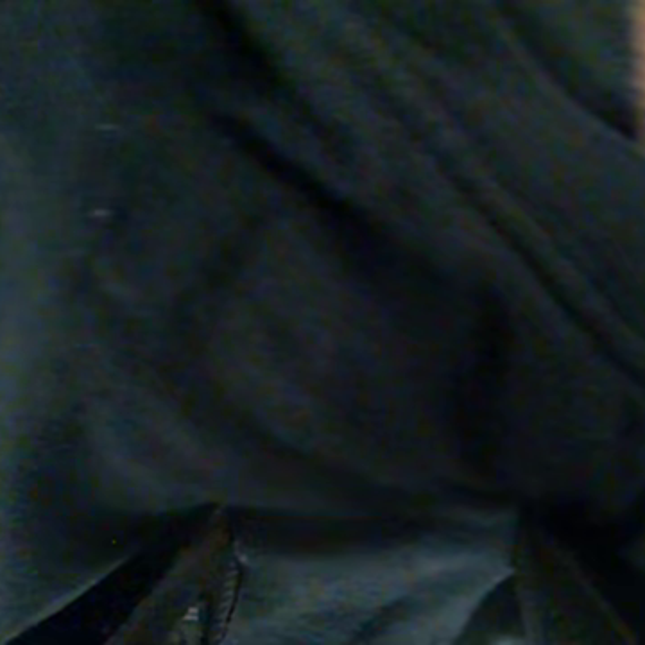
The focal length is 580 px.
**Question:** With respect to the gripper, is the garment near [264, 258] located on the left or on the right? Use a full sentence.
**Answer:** To reach the garment near [264, 258], the hand has to go left.

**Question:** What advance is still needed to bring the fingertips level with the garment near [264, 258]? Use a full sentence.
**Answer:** Moving straight along its axis, the tool tip reaches the level of the garment near [264, 258] after 2.0 cm.

